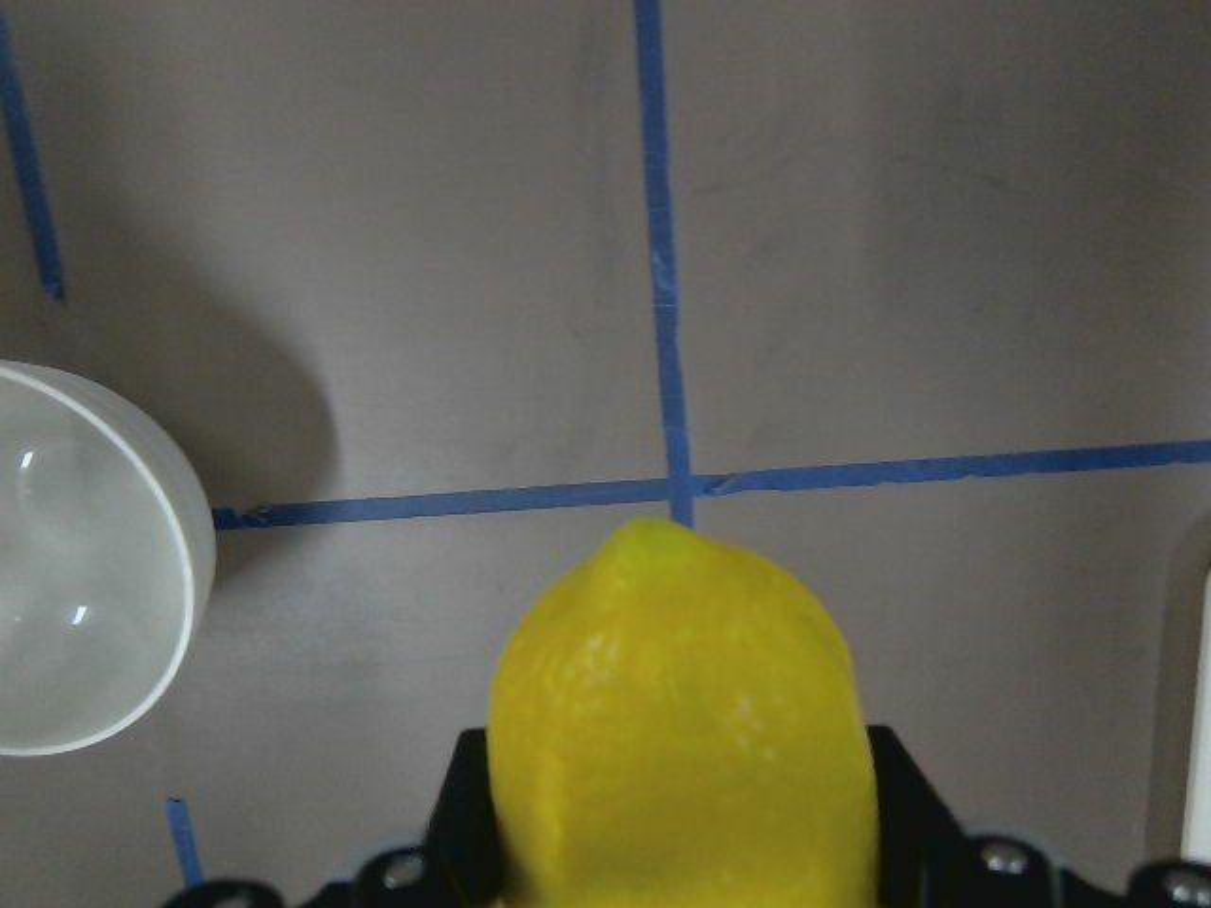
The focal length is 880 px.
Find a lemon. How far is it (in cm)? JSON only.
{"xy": [678, 751], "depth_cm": 11.8}
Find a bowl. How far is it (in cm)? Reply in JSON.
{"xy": [106, 524], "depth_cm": 37.7}
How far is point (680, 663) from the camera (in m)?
0.122
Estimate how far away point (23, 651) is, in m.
0.360
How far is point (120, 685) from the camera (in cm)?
34.9
